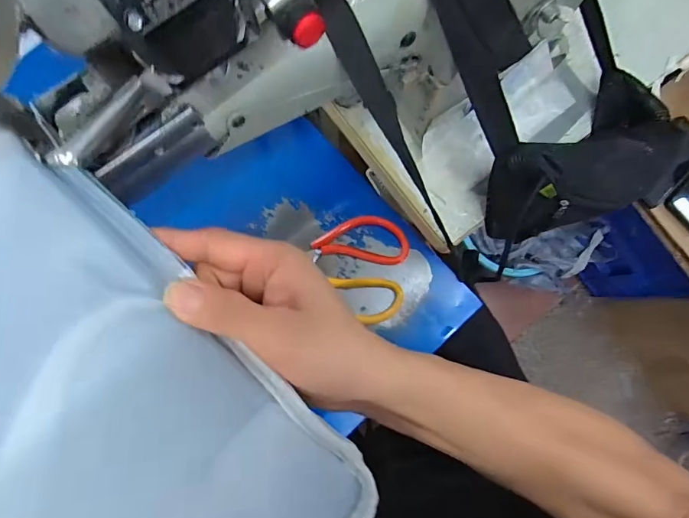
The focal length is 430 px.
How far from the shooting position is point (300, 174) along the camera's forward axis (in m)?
0.520

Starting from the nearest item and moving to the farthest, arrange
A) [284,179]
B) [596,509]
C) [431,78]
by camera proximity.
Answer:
[596,509] → [431,78] → [284,179]

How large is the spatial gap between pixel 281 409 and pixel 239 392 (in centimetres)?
2.3

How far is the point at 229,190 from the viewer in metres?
0.516

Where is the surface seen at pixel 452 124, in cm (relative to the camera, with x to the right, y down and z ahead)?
(10.2, -12.6, 39.6)

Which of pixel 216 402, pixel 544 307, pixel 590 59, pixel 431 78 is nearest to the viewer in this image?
pixel 216 402

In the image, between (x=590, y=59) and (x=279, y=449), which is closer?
(x=279, y=449)

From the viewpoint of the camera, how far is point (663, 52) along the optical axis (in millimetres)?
422

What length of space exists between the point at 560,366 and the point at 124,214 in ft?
3.994

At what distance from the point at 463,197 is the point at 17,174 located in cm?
33.8

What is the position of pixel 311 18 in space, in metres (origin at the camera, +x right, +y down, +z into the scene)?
(-0.013, -0.100, 0.182)

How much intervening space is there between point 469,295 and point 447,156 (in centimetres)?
15.4

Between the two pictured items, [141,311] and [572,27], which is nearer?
[141,311]

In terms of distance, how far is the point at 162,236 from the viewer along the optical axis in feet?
0.799

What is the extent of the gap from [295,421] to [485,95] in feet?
0.835

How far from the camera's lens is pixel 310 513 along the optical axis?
0.230 m

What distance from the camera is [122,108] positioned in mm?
226

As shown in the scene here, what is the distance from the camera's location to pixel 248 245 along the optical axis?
0.247m

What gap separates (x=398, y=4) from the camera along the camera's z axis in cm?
27.9

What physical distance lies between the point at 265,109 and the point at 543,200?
26.0 centimetres

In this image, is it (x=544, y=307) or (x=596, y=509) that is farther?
(x=544, y=307)

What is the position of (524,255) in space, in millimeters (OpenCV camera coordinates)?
(378, -5, 862)

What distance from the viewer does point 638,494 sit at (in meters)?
0.238
